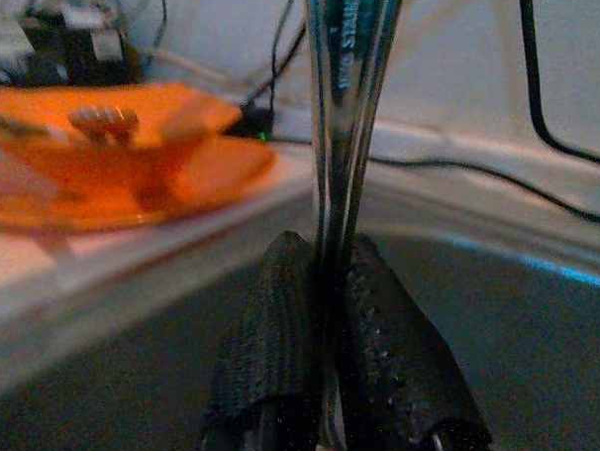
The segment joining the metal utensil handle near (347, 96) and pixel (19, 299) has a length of 0.195m.
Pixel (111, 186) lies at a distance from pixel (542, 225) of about 0.297m.
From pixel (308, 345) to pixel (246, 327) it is 0.012m.
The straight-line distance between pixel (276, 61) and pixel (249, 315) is 0.399m.
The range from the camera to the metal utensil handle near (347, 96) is 0.072m.
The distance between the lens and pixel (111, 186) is 0.267m.
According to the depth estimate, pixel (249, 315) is 0.069m from the camera.
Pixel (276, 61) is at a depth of 0.419m.
